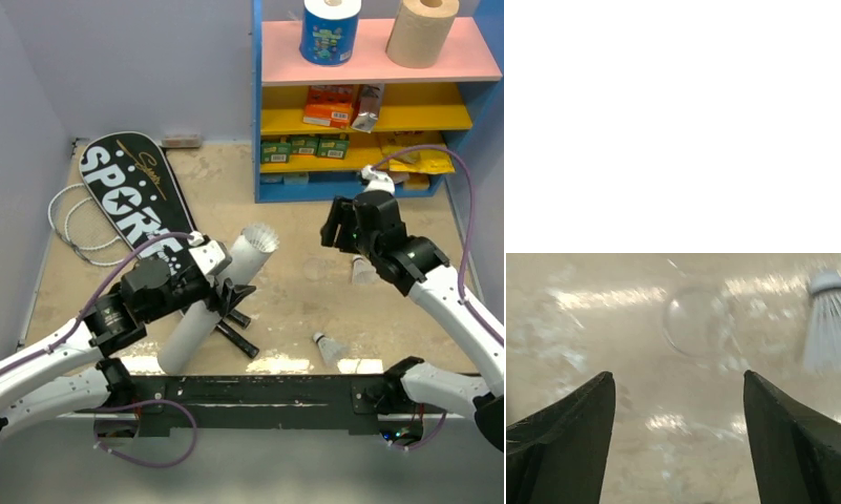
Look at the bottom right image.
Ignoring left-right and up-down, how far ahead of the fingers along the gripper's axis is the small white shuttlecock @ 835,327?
about 0.099m
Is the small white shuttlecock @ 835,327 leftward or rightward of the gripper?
right
